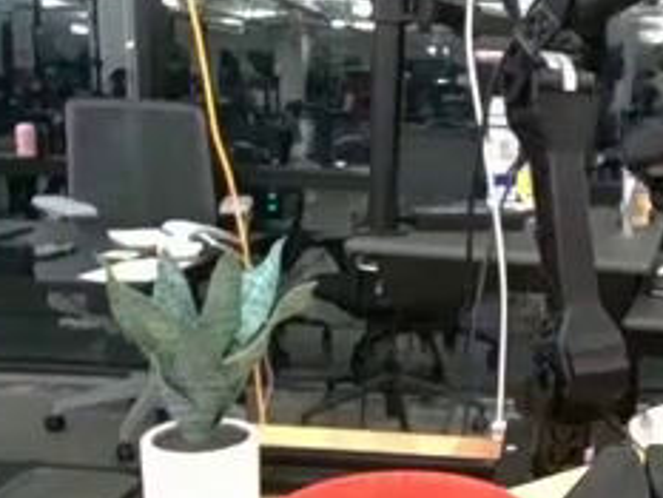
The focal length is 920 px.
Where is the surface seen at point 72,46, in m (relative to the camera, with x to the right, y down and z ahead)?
(-0.989, -0.795, 4.105)

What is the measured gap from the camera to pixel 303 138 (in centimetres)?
386.2

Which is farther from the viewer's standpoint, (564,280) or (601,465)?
(564,280)

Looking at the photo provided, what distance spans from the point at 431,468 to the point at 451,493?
528mm

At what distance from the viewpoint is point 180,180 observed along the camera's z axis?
12.090 feet

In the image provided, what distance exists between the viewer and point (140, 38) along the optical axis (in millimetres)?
3841

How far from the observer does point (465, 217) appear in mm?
1648

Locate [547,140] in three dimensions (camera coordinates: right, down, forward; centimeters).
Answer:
(19.1, -9.7, 80.5)

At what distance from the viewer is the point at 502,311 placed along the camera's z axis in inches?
56.04

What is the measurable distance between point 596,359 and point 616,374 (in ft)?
0.079

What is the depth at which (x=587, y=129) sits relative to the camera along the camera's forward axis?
0.813 m

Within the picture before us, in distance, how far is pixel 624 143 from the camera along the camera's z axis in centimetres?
62.1

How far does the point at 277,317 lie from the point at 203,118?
289.0cm

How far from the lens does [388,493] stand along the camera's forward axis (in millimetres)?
438

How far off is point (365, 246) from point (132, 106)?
2406 millimetres

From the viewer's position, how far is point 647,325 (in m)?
1.319

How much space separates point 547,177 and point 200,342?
33.4 cm

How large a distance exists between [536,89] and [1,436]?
346.8cm

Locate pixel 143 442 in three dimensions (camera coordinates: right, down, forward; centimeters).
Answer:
(-15.7, 16.9, 84.7)
